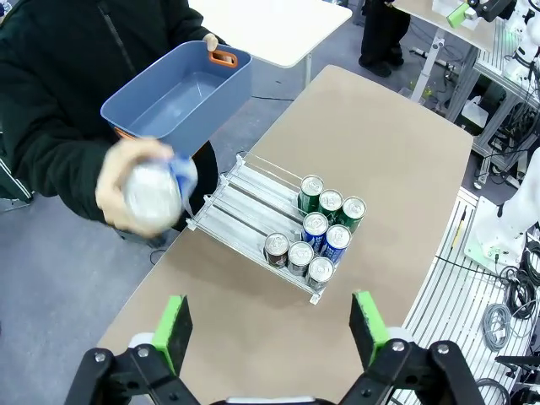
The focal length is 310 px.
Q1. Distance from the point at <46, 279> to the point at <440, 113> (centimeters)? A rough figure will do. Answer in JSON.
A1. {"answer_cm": 313}

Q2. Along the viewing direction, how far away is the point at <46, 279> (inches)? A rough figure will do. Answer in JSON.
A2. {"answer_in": 63}

